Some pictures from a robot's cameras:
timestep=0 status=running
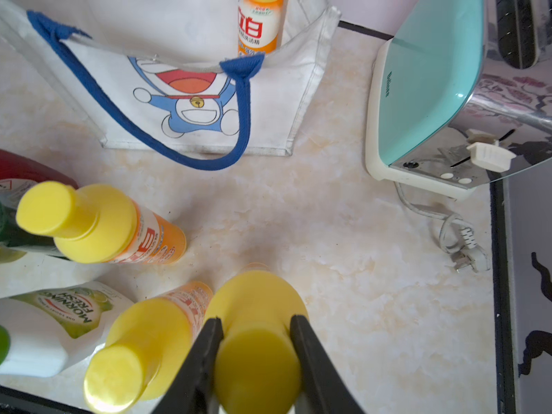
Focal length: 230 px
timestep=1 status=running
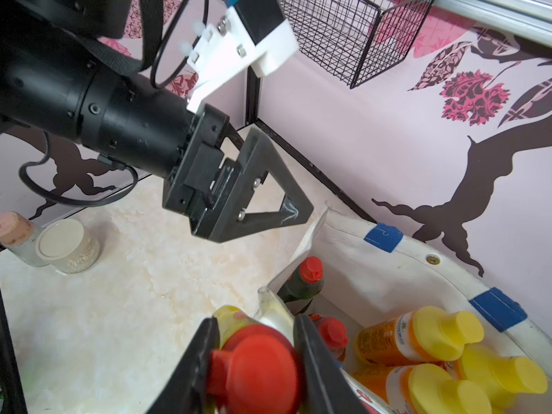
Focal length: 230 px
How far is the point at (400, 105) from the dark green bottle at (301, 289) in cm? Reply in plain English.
About 39.0 cm.

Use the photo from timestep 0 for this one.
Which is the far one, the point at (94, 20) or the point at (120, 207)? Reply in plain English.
The more distant is the point at (94, 20).

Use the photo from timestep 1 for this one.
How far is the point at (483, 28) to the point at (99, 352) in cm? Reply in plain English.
Just about 75.8 cm.

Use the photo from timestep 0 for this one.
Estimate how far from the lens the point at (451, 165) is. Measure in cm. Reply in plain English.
The point at (451, 165) sits about 35.1 cm away.

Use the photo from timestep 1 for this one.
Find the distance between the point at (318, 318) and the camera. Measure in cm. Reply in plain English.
31.2 cm, roughly.

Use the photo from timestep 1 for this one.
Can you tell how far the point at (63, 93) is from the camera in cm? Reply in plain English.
I'd say 11.7 cm.

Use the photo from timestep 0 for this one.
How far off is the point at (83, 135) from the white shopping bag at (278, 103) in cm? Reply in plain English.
Somewhere around 33.4 cm.

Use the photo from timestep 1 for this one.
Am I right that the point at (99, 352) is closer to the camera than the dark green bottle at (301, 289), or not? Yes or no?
no

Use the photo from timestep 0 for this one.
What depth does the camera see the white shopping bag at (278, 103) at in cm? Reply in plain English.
29.3 cm, roughly.

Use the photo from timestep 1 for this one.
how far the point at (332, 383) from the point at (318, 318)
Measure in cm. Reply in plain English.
Around 26.7 cm, point to point.

